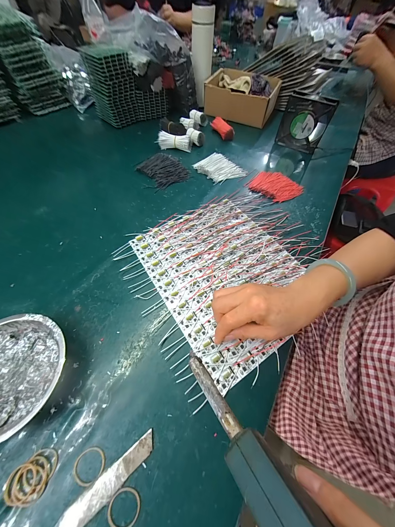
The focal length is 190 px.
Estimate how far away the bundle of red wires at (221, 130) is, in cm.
59.8
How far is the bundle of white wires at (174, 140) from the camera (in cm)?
53.9
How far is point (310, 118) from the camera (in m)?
0.518
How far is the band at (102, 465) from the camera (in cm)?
20.2
